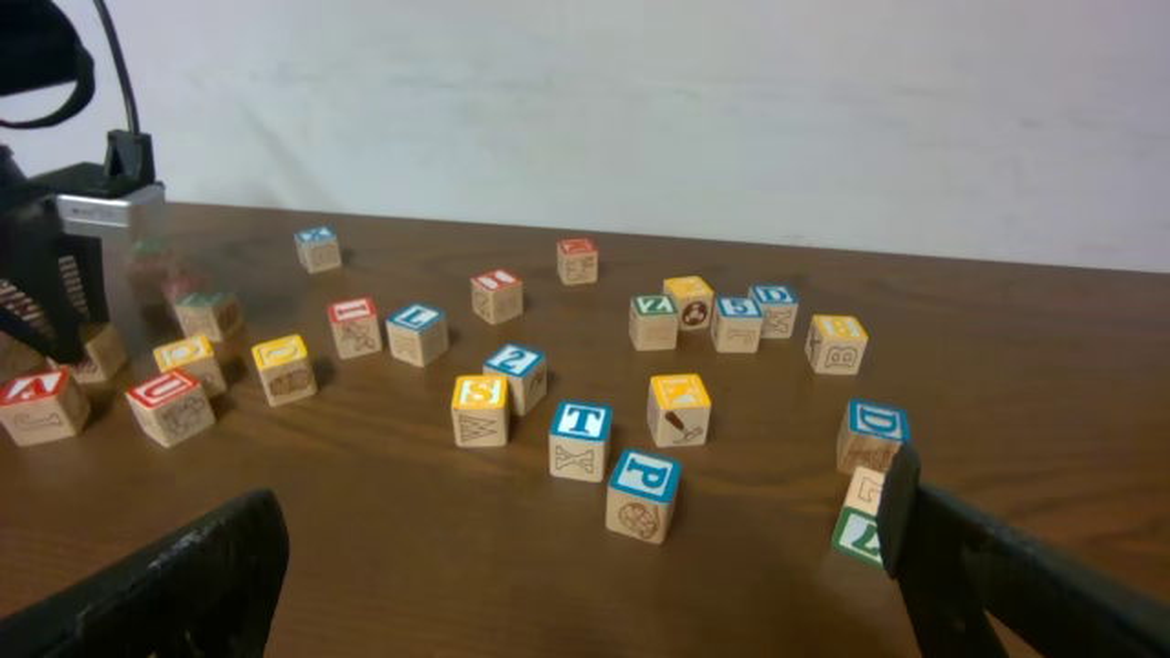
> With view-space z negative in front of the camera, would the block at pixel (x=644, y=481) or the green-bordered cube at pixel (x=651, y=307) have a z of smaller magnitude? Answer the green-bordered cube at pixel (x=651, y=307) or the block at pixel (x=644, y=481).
the block
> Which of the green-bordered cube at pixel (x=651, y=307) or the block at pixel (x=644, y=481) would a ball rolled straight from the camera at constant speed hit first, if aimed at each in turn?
the block
